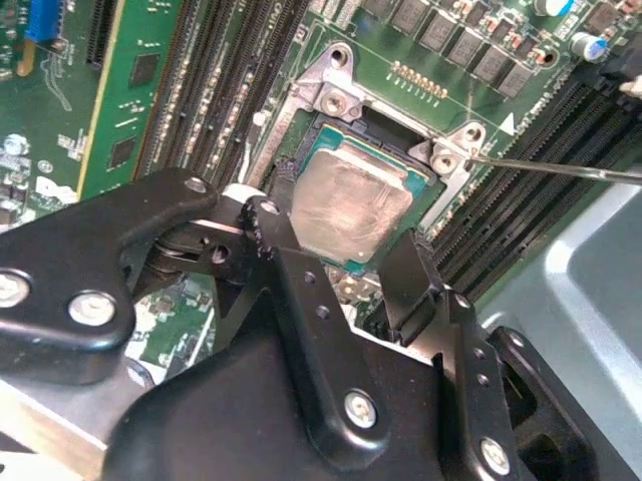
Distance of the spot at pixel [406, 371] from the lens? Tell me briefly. Looks like 0.084 meters.
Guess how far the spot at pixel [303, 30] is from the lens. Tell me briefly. Around 0.126 meters.
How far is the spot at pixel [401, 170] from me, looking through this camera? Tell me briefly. It's roughly 0.147 meters from the lens.
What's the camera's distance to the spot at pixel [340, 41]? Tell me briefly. Estimated at 0.127 meters.
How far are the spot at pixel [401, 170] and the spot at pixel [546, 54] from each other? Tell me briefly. That's roughly 0.059 meters.
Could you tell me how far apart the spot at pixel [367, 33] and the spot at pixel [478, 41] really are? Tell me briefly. My estimate is 0.034 meters.
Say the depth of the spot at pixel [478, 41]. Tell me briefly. Roughly 0.121 meters.
